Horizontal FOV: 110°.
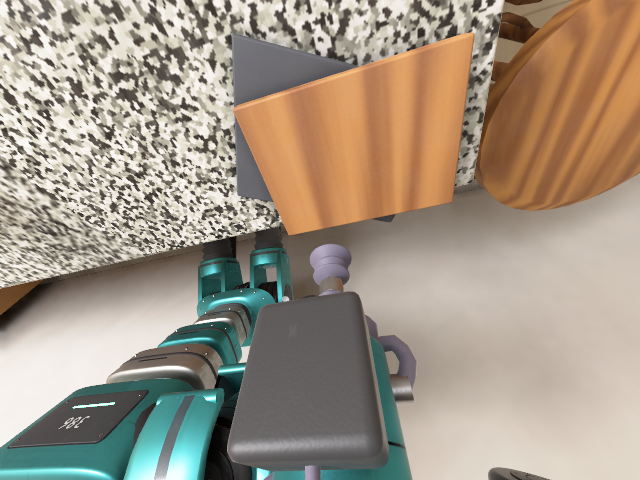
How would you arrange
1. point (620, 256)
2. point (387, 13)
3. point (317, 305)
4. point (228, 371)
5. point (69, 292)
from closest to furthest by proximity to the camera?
point (317, 305), point (387, 13), point (228, 371), point (620, 256), point (69, 292)

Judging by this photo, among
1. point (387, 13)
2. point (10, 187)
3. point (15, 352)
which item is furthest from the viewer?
point (15, 352)

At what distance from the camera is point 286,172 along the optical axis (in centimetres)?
18.9

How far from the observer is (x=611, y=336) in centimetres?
56.5

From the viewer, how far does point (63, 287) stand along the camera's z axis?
59.22 inches

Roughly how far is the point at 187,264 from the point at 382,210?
1.391 metres

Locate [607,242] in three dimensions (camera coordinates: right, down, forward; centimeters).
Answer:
(95.2, 0.8, 74.8)

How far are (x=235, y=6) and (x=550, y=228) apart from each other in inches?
45.67

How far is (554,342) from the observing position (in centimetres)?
58.6

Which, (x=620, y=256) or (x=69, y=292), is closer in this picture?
(x=620, y=256)

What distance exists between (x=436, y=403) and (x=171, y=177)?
0.718m

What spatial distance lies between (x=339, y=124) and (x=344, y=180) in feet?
0.146

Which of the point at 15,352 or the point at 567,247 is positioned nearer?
the point at 567,247

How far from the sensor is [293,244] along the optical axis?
1191 millimetres

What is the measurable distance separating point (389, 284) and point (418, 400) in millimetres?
367

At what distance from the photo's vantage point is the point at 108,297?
127.7cm

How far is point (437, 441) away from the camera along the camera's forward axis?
1.667ft

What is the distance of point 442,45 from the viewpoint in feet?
0.451

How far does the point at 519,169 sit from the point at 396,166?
1.482 ft

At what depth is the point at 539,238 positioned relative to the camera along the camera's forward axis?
0.828 m

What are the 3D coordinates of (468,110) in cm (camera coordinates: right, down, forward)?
(12.1, -10.6, 18.4)

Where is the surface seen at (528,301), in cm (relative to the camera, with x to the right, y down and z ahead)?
(62.4, 18.4, 67.7)

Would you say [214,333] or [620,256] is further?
[620,256]
